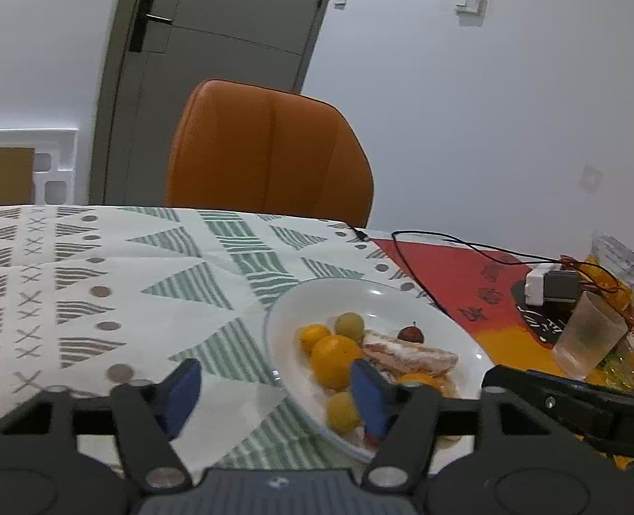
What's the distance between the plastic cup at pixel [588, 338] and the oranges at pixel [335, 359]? 0.379 m
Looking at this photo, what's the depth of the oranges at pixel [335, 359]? 0.259 m
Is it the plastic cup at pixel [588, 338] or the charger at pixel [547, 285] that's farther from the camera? the charger
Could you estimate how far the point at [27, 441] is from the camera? 0.053 m
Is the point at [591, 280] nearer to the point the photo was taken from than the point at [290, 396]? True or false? false
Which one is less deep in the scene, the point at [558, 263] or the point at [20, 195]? the point at [558, 263]
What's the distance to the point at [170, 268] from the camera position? 0.336 m
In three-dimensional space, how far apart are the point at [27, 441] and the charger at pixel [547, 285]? 0.680 m
